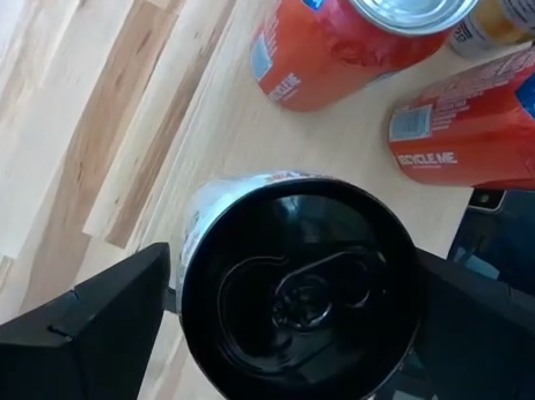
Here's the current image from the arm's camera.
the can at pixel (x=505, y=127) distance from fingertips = 11.6cm
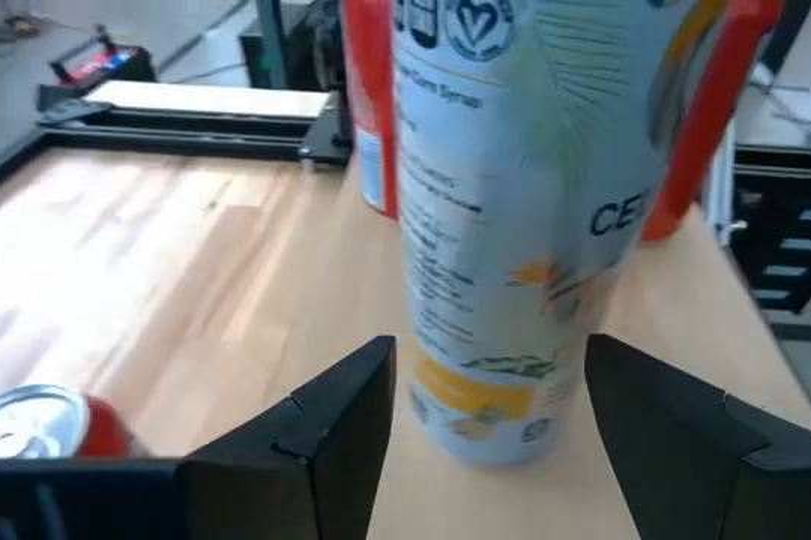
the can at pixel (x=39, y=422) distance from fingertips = 19.1cm
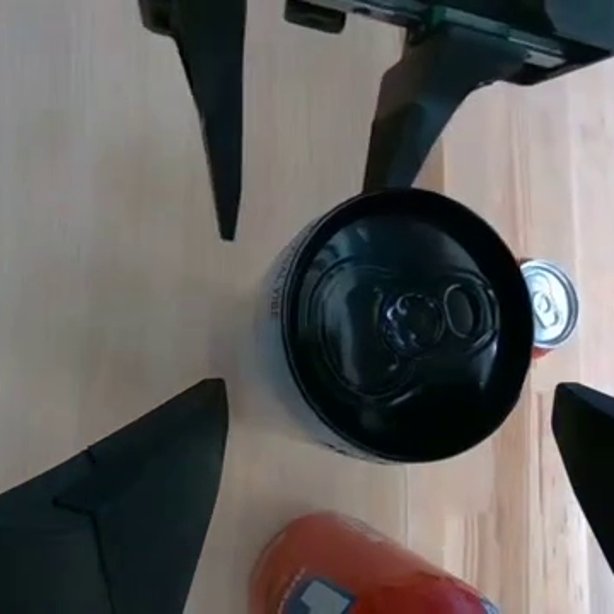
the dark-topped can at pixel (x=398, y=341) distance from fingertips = 1.2cm
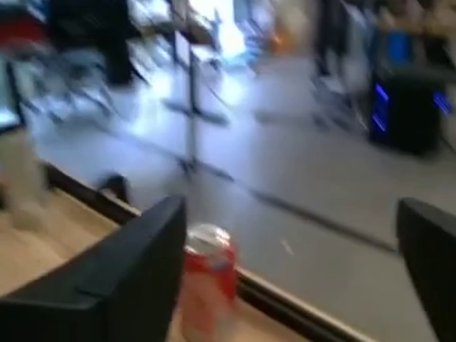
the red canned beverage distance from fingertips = 32.2cm
